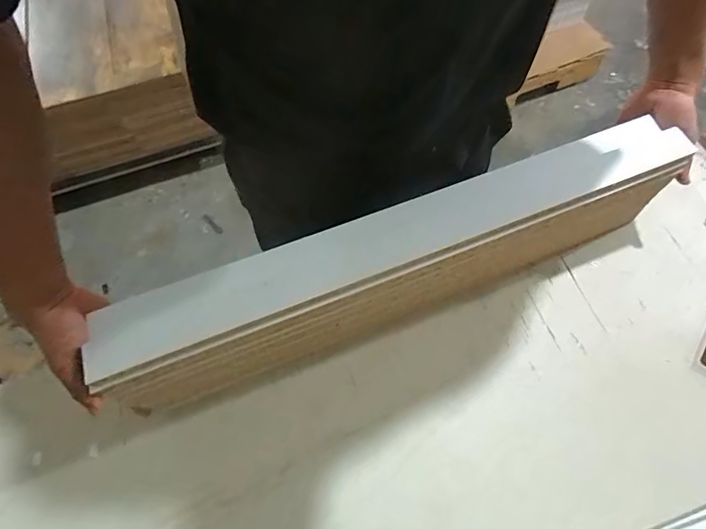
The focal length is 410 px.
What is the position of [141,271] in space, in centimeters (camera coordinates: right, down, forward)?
(-77.1, 2.6, 157.4)

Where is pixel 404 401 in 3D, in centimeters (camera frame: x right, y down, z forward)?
(7.3, 19.1, 56.7)

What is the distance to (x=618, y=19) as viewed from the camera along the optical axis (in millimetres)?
1912

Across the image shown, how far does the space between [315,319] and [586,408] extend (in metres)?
0.384

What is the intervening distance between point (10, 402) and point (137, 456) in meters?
0.191

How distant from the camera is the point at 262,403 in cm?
58.3

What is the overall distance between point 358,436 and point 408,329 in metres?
0.163

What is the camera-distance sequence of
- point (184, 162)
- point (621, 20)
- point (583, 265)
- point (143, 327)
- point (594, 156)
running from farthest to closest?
point (621, 20) > point (184, 162) > point (583, 265) > point (594, 156) > point (143, 327)

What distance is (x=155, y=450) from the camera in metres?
0.573

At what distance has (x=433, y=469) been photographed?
1.734ft

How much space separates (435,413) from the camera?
555 millimetres

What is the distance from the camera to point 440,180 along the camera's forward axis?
0.539 meters

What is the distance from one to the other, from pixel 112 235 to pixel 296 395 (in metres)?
1.355

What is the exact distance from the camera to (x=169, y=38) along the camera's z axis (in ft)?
4.586

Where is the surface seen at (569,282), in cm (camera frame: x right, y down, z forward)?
(33.5, 2.7, 61.1)

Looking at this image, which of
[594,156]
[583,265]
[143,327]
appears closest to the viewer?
[143,327]

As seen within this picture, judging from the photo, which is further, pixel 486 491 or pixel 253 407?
pixel 253 407

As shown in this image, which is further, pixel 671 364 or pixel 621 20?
pixel 621 20

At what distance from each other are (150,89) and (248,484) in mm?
1292

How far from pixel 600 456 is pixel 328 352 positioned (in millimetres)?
378

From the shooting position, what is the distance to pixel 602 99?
1.713m

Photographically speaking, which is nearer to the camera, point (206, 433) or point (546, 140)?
point (206, 433)

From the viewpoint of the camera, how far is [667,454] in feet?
1.613
